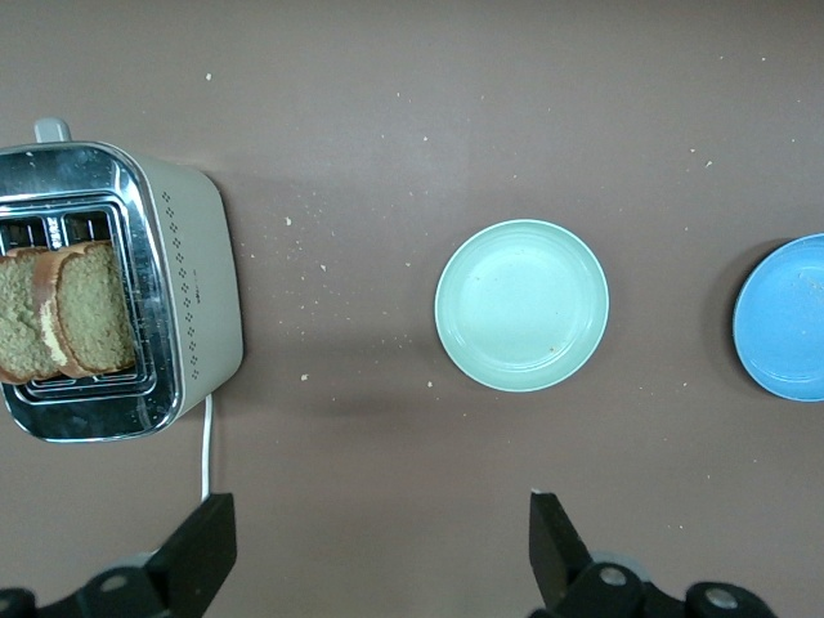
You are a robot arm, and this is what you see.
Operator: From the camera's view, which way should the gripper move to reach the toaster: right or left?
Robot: left
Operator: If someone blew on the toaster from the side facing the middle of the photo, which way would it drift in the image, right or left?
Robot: left
